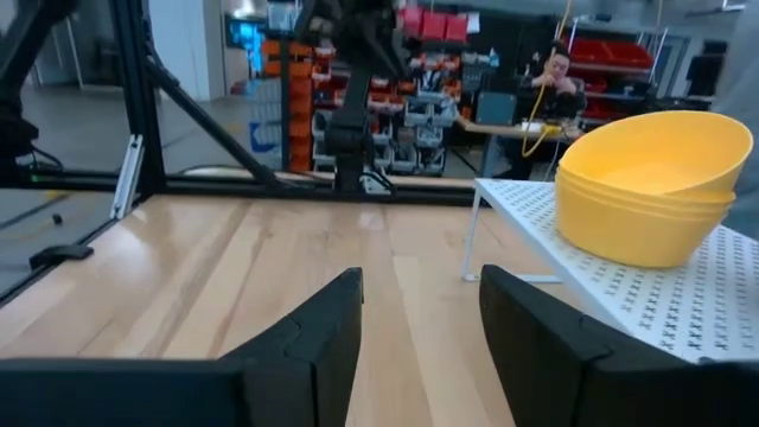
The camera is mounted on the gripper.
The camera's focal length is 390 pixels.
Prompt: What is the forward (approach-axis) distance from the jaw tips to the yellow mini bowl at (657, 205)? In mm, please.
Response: 140 mm

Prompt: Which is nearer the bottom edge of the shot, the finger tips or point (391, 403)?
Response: point (391, 403)

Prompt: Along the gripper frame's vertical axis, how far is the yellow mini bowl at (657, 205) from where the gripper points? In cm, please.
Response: 2.5 cm down

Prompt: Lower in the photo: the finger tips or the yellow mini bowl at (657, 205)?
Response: the finger tips

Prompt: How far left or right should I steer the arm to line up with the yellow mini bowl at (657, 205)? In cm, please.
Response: 17.0 cm right

